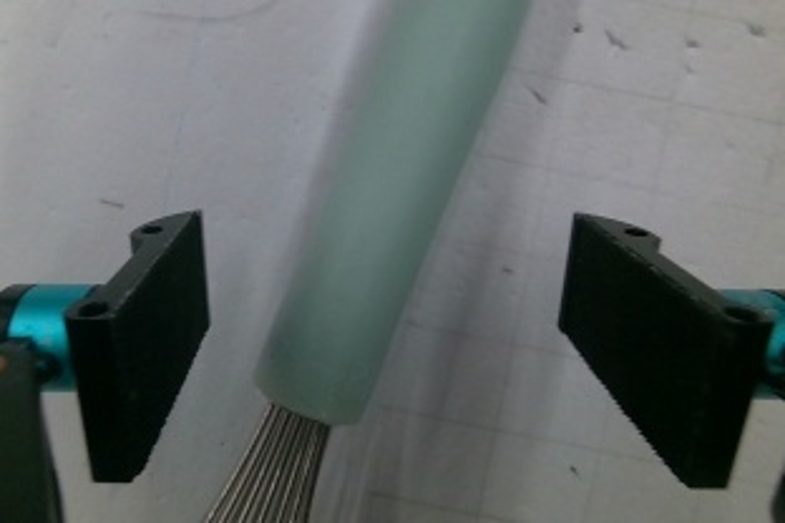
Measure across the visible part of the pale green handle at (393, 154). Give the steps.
Real size ≈ 2.1 cm
Edge pixels: (347, 136), (454, 178)
Apparent size = √((454 − 347)² + (178 − 136)²) = 115 px
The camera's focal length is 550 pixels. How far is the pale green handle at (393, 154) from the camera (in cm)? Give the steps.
Depth = focal length × real size ÷ apparent size = 550 × 2.1 ÷ 115 = 10.0 cm
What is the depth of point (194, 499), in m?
0.12
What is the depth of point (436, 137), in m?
0.10
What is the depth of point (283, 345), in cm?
9.7
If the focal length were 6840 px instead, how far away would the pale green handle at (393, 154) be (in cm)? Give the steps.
Depth = focal length × real size ÷ apparent size = 6840 × 2.1 ÷ 115 = 124.9 cm
